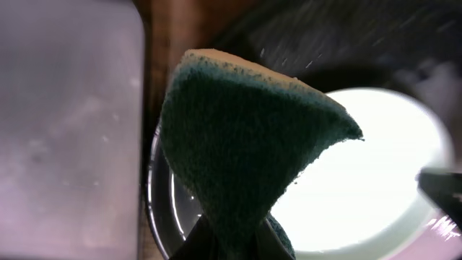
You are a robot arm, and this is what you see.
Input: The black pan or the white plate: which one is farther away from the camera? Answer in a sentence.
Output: As for the black pan and the white plate, the farther away is the white plate.
